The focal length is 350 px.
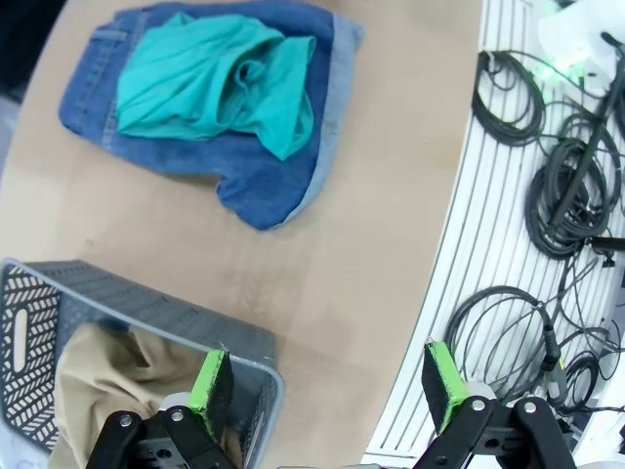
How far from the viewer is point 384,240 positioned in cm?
40.1

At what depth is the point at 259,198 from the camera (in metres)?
0.35

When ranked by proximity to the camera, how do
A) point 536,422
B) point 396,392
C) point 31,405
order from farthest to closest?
1. point 396,392
2. point 31,405
3. point 536,422

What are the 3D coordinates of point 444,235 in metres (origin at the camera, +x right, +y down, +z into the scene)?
(0.219, 0.000, 0.560)

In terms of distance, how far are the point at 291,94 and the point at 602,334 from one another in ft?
2.68

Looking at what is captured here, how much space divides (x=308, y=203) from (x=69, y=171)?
12.01 inches

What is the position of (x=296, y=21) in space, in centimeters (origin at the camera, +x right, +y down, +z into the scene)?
(-1.7, -23.1, 33.2)

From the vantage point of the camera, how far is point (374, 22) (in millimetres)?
388

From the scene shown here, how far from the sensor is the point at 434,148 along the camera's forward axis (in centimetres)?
40.1

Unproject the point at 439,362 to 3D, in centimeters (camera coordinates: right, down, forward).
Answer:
(4.4, 4.3, 11.1)

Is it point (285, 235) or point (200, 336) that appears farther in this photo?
point (285, 235)

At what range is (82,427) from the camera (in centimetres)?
24.0

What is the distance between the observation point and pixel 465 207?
560mm

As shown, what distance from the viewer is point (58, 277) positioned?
0.890 feet

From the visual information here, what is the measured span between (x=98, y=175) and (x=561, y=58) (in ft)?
2.65

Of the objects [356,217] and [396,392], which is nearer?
[356,217]

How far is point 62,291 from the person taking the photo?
0.37 metres

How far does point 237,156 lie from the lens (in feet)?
1.05

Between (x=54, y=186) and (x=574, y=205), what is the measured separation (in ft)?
2.81

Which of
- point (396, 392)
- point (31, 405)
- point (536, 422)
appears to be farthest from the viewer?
point (396, 392)

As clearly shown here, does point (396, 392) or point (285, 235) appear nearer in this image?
point (285, 235)

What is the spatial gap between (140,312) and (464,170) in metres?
0.52

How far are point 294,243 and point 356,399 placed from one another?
209mm
